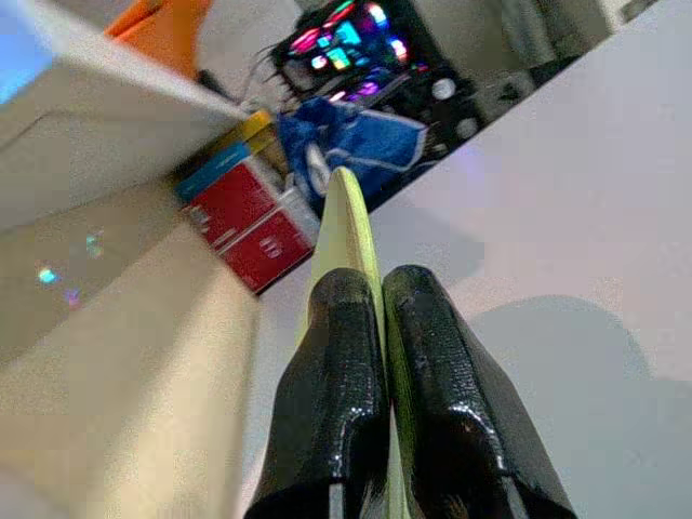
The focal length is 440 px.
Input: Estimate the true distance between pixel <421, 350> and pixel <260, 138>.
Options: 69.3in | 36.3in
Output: 36.3in
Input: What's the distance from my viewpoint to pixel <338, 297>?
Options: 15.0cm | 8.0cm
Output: 8.0cm
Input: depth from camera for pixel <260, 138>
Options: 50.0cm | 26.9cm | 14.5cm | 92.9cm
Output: 92.9cm
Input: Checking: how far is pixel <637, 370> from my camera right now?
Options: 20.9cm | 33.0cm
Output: 20.9cm
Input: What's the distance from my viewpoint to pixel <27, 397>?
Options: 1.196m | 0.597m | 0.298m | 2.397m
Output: 0.298m
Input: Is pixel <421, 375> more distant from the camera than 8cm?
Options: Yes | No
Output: No
